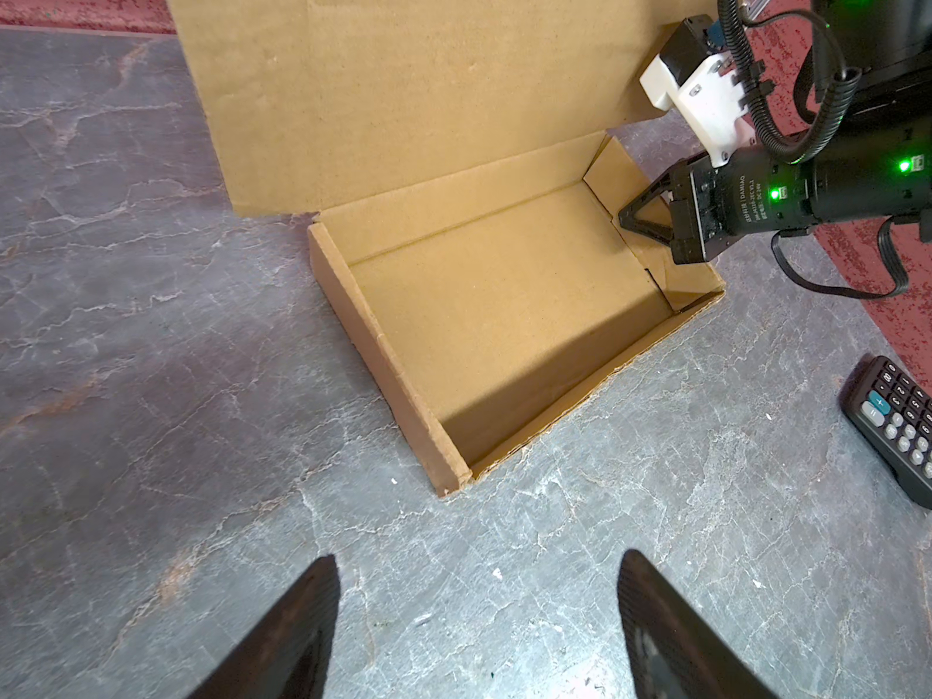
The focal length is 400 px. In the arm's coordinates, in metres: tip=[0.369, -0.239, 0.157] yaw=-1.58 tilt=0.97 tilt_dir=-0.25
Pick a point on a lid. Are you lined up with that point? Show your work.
Lid: pixel (359, 98)
Spot straight below the gripper: (391, 565)
Error right in the picture ≈ -0.049 m
Error up in the picture ≈ 0.177 m
Picture right, in the arm's axes = (cos(yaw), sin(yaw)) = (cos(-1.58), sin(-1.58)) = (-0.009, -1.000)
Picture up, in the arm's axes = (-sin(yaw), cos(yaw)) = (1.000, -0.009)
Move = error right × picture right + error up × picture up = -0.049 × (-0.009, -1.000) + 0.177 × (1.000, -0.009) = (0.177, 0.047) m
Target = tip + move = (0.369, -0.239) + (0.177, 0.047) = (0.546, -0.192) m
Length of the move = √(0.177² + 0.047²) = 0.183 m
Lined up (within 0.02 m)? 0.183 ≥ 0.02, so no
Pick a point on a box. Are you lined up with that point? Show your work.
Box: pixel (418, 118)
Spot straight below the gripper: (391, 565)
Error right in the picture ≈ -0.021 m, ignoring height (the point only appears right of the landing spot because of the viewpoint)
Error up in the picture ≈ 0.197 m
Picture right, in the arm's axes = (cos(yaw), sin(yaw)) = (cos(-1.58), sin(-1.58)) = (-0.009, -1.000)
Picture up, in the arm's axes = (-sin(yaw), cos(yaw)) = (1.000, -0.009)
Move = error right × picture right + error up × picture up = -0.021 × (-0.009, -1.000) + 0.197 × (1.000, -0.009) = (0.197, 0.019) m
Target = tip + move = (0.369, -0.239) + (0.197, 0.019) = (0.566, -0.220) m
Length of the move = √(0.197² + 0.019²) = 0.198 m
Lined up (within 0.02 m)? 0.198 ≥ 0.02, so no
